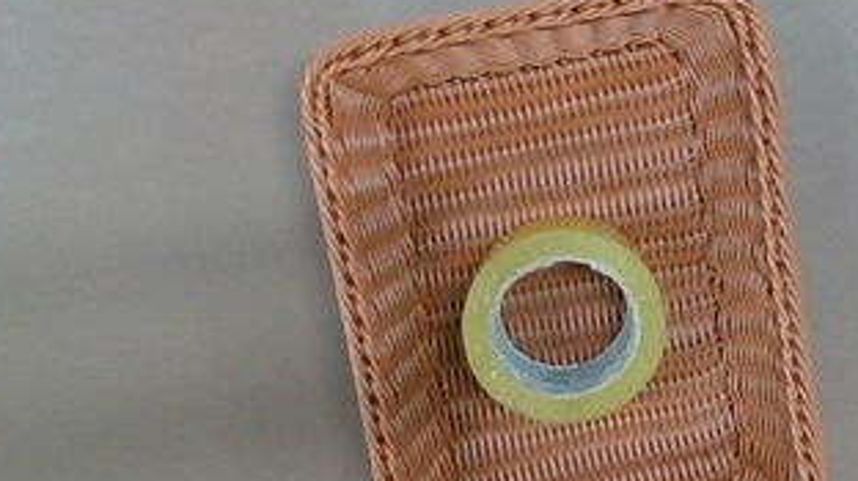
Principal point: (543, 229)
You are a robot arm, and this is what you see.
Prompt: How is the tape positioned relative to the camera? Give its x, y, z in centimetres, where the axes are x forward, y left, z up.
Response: (59.4, -0.5, -9.0)

